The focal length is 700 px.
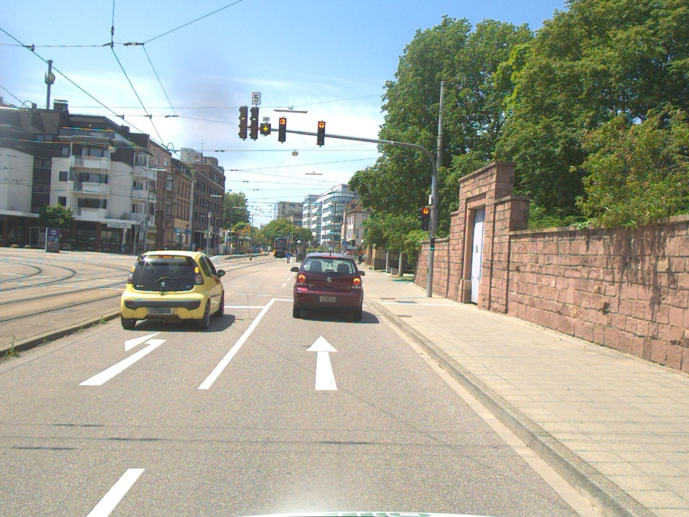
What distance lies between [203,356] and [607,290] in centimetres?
663

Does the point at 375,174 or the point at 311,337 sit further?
the point at 375,174

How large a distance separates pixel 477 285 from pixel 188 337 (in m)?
11.7

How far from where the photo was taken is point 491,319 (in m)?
15.3

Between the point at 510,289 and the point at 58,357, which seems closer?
the point at 58,357

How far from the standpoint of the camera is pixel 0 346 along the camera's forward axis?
9873 mm

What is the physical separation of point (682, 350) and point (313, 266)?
342 inches

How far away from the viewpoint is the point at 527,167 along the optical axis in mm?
24745

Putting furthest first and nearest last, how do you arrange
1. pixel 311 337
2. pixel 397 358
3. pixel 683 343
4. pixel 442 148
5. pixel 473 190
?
pixel 442 148
pixel 473 190
pixel 311 337
pixel 397 358
pixel 683 343

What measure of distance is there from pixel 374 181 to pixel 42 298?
21767 millimetres

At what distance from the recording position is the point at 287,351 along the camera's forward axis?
10666 millimetres

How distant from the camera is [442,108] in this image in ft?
115

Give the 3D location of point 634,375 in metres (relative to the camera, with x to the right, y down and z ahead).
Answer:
(3.57, 1.37, 8.62)

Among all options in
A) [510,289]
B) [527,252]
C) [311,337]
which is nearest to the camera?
[311,337]

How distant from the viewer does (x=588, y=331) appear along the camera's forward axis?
12.3 meters

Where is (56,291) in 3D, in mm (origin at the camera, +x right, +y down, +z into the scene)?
(-8408, 924, 20201)

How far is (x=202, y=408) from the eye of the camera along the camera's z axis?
6.96 meters

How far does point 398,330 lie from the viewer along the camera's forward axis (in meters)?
14.2

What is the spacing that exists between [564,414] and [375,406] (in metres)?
1.87

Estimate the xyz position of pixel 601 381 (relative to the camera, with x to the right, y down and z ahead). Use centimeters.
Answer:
(299, 136, 813)

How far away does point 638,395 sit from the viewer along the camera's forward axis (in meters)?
7.28

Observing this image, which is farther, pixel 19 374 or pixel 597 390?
pixel 19 374

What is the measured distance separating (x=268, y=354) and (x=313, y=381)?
222 centimetres
